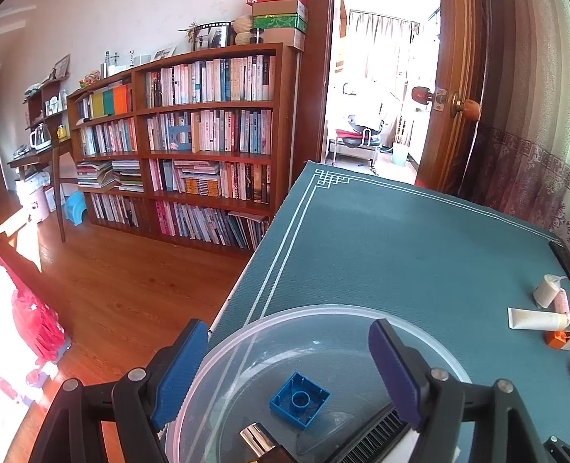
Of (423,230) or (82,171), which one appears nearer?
(423,230)

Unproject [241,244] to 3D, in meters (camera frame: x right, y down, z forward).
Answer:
(-0.242, 0.074, 1.408)

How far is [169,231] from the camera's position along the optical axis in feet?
4.913

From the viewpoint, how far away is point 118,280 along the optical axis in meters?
1.174

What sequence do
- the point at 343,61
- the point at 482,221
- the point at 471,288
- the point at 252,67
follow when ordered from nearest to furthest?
the point at 471,288, the point at 482,221, the point at 252,67, the point at 343,61

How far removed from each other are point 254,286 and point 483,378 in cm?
26.5

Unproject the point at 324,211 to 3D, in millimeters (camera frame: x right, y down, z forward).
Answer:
(61, -32, 394)

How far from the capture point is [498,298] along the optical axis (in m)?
0.249

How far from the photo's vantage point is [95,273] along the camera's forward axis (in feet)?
3.942

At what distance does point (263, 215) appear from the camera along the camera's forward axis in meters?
1.246

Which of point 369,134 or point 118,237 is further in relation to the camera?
point 369,134

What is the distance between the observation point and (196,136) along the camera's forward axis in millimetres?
1145

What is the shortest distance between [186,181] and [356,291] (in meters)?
1.251

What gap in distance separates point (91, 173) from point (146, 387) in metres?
1.893

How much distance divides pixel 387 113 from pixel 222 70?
3.471 metres

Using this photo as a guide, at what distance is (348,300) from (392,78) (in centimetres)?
450.9

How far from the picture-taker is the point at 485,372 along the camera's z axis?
6.59 inches

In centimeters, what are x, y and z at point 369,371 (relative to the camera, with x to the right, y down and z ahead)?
(7.1, 11.5, 18.0)

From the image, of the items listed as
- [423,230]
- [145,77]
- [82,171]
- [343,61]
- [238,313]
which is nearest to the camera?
[238,313]

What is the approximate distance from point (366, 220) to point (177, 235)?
4.476 feet

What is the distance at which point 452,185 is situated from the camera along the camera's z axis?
2.688 feet

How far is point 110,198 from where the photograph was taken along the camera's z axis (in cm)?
149.0

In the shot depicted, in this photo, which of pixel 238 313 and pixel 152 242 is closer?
pixel 238 313
